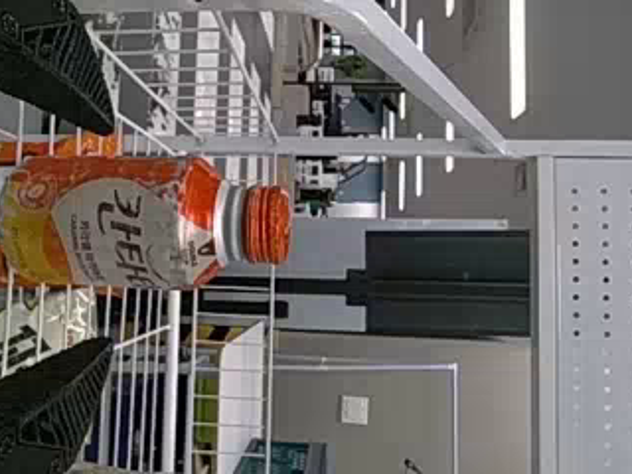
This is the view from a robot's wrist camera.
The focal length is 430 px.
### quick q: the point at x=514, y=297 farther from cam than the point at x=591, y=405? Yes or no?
Yes

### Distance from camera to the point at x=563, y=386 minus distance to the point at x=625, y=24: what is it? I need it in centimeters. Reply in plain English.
Roughly -223.0 cm.

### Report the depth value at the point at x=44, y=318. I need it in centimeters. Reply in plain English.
Maybe 38.4 cm.

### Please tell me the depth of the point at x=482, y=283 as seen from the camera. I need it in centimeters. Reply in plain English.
The point at x=482, y=283 sits about 134.0 cm away.

